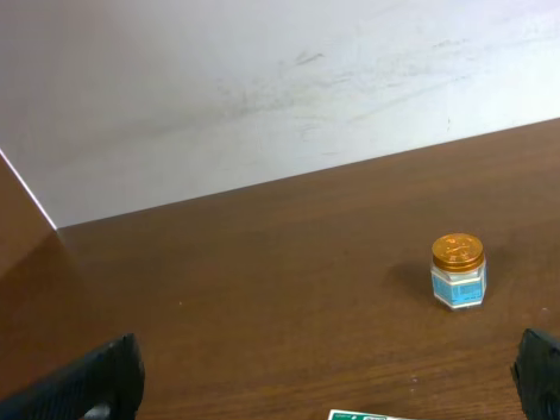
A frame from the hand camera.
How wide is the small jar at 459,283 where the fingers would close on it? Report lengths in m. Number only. 0.041
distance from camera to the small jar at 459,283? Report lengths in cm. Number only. 30.2
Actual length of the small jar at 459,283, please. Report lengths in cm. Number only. 6.1
